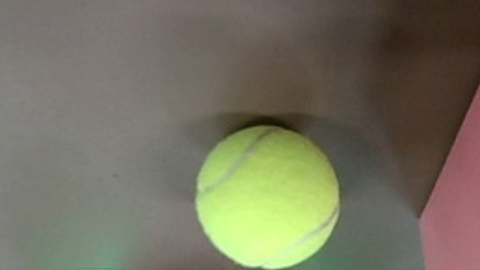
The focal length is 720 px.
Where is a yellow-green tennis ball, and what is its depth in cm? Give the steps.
Location: (265, 179)
Opposite edges: (196, 198), (337, 198)
Size in the image = 337 - 196 = 141 px
Actual size ~ 6.6 cm
Distance = focal length * actual size / size in the image = 720 * 6.6 / 141 = 33.7 cm
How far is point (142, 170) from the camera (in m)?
0.383
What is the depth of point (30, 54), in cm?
32.3
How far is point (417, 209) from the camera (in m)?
0.408
